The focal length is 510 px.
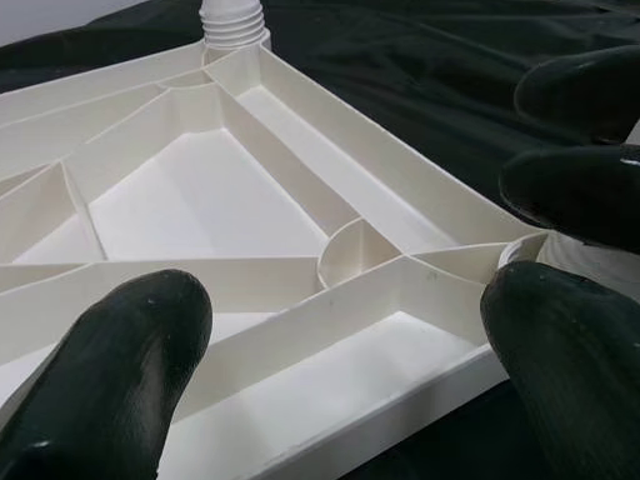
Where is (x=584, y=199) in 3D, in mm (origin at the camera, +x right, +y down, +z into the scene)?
(60, -9, 118)

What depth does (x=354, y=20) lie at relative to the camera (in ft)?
1.577

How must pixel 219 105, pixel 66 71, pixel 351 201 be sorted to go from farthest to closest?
pixel 66 71 → pixel 219 105 → pixel 351 201

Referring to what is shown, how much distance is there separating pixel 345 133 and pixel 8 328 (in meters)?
0.206

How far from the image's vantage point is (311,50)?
429 mm

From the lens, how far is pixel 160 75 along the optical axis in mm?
385

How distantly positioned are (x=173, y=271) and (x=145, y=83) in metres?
0.329

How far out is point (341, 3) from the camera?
51.7 cm

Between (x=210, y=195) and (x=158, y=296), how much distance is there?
221 mm

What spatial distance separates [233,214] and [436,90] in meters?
0.192

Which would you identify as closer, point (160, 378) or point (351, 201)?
point (160, 378)

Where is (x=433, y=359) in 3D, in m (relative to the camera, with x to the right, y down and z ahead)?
(0.042, 0.045, 0.191)

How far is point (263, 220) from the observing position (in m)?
0.277

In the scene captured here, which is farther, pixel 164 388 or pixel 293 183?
pixel 293 183

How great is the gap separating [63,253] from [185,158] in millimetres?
104

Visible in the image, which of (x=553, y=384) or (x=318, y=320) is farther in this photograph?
(x=318, y=320)

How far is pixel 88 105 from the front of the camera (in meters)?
0.337

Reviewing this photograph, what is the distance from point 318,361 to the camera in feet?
0.633

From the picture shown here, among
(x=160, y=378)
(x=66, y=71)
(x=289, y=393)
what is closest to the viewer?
(x=160, y=378)

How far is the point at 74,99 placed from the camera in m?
0.364

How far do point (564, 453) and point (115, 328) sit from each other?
0.067 metres

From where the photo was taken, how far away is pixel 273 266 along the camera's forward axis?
8.44 inches

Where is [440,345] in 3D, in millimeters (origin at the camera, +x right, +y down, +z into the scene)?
(46, 41, 196)
